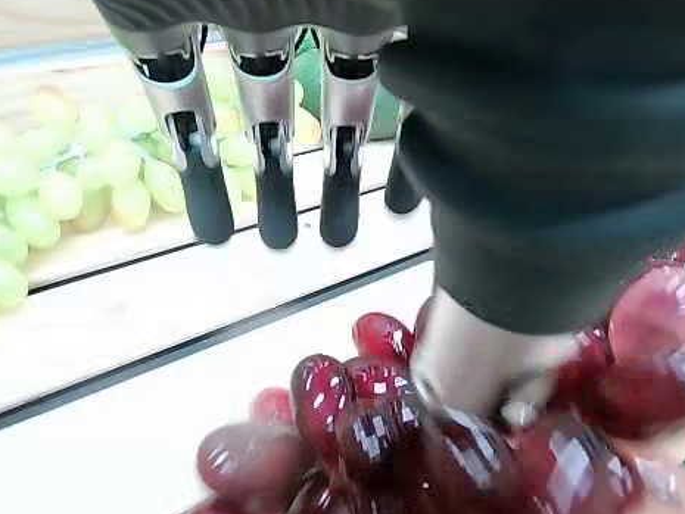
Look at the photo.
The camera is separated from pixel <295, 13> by 3 inches.
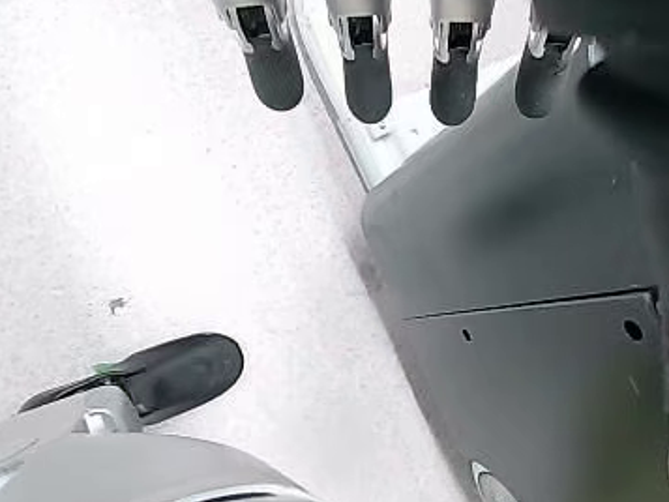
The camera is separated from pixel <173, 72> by 25 inches.
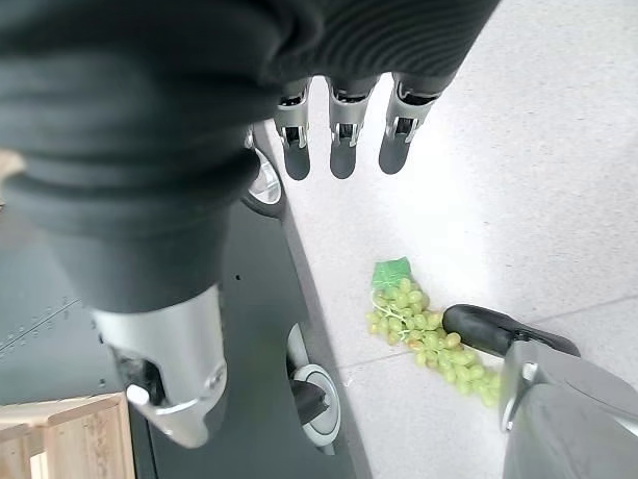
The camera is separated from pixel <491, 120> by 22 inches.
